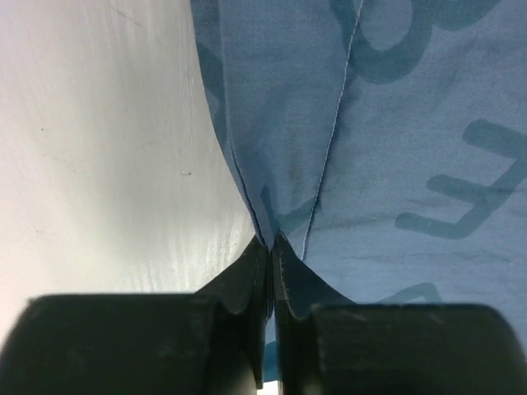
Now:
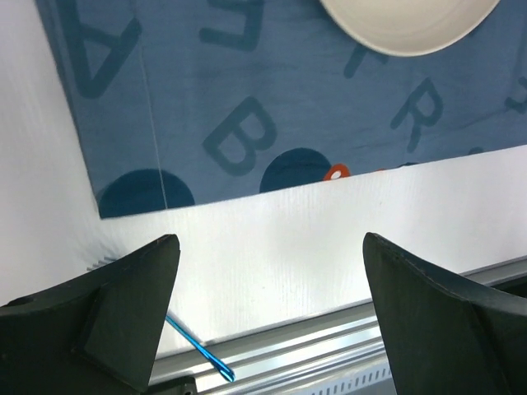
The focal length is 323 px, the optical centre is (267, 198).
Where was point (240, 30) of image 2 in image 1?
[455, 219]
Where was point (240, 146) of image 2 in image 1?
hidden
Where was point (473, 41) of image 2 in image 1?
out of view
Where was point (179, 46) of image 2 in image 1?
[362, 229]
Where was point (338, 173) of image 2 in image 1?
hidden
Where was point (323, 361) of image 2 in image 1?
out of view
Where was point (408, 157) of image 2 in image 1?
out of view
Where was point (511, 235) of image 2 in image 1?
out of view
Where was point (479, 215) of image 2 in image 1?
out of view
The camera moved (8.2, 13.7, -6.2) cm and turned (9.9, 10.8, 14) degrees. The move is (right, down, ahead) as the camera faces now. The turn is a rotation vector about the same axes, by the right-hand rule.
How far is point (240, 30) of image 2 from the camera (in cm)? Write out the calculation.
In image 1: (455, 219)
Lens distortion: small
Corrected for the turn = (455, 219) rotated by (-9.9, -10.8, -14) degrees = (389, 235)
Shift in y = 235 - 30 = 205 px
Pixels from centre = 235 - 198 = 37 px
Depth = (focal length × move down - pixels from centre × move ahead) / shift = (323 × 13.7 - 37 × (-6.2)) / 205 = (4425.1 - (-229.4)) / 205 = 4654.5 / 205 = 22.7 cm
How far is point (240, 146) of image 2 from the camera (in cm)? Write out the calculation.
In image 1: hidden, so can't triangulate
Estimated depth ≈ 26.0 cm
